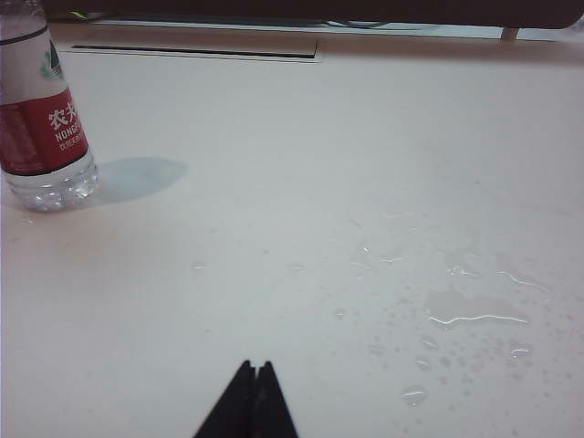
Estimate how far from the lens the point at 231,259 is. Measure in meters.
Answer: 0.288 m
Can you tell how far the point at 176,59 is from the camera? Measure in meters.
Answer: 0.610 m
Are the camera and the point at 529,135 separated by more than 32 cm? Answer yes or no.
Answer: yes
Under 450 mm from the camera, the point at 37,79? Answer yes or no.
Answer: yes
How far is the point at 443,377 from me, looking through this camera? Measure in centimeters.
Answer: 22.0 cm
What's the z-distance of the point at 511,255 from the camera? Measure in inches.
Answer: 11.5 in
